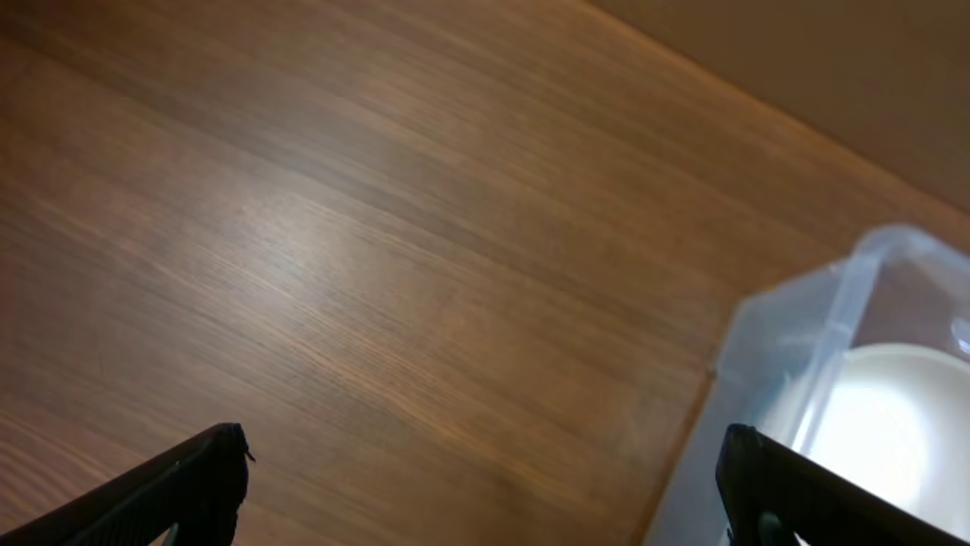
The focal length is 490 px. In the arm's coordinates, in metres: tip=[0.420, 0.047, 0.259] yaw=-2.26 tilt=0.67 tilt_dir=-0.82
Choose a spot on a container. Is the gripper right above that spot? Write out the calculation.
Container: at (788, 326)
Going straight down, the gripper lands at: (445, 395)
Offset right in the picture ≈ 0.210 m
Offset up in the picture ≈ 0.044 m
Picture right, in the arm's axes = (cos(yaw), sin(yaw)) = (cos(-2.26), sin(-2.26)) = (-0.636, -0.772)
Picture up, in the arm's axes = (-sin(yaw), cos(yaw)) = (0.772, -0.636)
Move = offset right × picture right + offset up × picture up = 0.210 × (-0.636, -0.772) + 0.044 × (0.772, -0.636) = (-0.100, -0.190) m
New position = tip + move = (0.420, 0.047) + (-0.100, -0.190) = (0.320, -0.143) m
Distance to move = √((-0.100)² + (-0.190)²) = 0.215 m
Lined up (within 0.02 m)? 0.215 ≥ 0.02, so no
